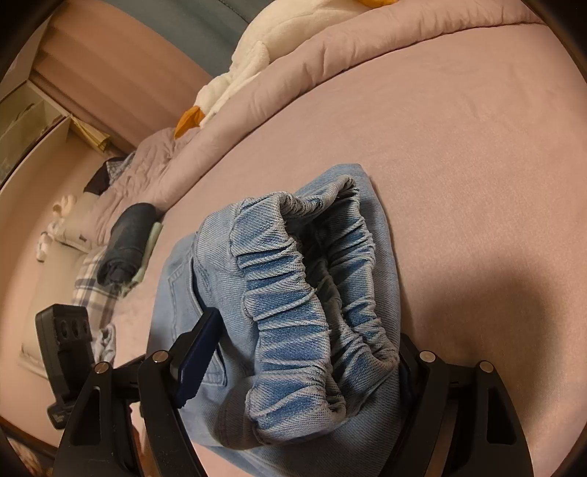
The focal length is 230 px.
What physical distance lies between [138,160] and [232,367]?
126.0 cm

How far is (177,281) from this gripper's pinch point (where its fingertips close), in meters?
0.121

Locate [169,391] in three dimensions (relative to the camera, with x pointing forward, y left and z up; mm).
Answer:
(58, 43, -48)

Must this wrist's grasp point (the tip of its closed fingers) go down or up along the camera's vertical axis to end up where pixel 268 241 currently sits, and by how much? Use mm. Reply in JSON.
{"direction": "up", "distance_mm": 40}

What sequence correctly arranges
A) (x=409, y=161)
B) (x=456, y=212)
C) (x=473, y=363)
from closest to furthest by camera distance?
(x=473, y=363), (x=456, y=212), (x=409, y=161)

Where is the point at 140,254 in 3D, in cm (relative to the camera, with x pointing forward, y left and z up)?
(47.6, 38.2, -0.7)

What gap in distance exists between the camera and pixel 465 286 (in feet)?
0.267

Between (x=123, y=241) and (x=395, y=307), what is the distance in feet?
1.982

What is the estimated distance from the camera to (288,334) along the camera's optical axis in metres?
0.076

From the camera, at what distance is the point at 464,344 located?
0.230 feet

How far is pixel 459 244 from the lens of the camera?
91 mm

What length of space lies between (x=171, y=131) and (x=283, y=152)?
111.9 cm

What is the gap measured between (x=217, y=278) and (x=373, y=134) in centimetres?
17.4

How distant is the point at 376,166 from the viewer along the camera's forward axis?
153 millimetres

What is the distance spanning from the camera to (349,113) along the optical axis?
215mm

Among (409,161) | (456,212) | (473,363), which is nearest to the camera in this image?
(473,363)

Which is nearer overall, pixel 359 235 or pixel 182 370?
pixel 182 370

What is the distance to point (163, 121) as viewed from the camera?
1.077 meters

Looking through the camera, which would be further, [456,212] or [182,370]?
[456,212]

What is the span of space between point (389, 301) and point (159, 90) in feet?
4.948

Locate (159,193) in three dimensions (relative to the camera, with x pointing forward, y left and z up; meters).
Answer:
(0.532, 0.366, 0.159)

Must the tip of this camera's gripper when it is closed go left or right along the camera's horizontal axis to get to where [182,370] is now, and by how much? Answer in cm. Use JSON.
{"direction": "left", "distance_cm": 4.1}

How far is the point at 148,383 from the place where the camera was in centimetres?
5.5

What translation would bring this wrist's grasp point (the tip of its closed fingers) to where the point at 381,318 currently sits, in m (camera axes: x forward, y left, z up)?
(-0.038, -0.038, 0.007)

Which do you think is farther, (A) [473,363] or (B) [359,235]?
(B) [359,235]

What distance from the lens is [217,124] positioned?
407 mm

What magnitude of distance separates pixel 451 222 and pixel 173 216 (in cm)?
56.5
